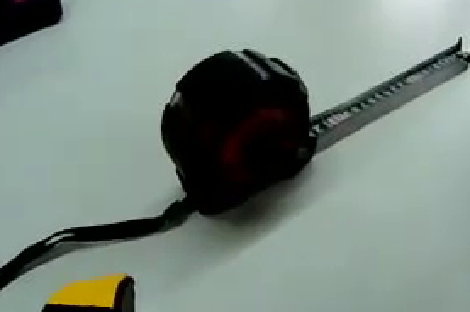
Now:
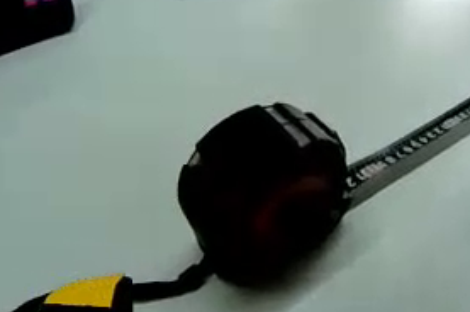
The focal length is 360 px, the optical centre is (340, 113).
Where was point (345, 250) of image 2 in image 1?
[314, 186]
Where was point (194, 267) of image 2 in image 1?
[177, 203]
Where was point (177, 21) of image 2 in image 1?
[159, 6]
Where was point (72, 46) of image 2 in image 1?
[60, 37]
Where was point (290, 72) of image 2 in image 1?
[264, 43]
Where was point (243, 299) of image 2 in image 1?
[222, 233]
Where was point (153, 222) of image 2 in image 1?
[141, 174]
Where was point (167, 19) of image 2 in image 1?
[149, 5]
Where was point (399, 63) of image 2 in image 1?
[367, 32]
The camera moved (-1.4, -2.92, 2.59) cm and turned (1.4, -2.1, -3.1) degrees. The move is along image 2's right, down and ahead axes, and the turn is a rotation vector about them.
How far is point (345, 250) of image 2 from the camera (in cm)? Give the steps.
Same point in image 1: (314, 186)
Lens distortion: too large to triangulate
Depth ~ 21.0 cm
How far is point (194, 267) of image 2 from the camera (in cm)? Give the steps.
Same point in image 1: (177, 203)
Lens distortion: too large to triangulate
Depth ~ 17.2 cm
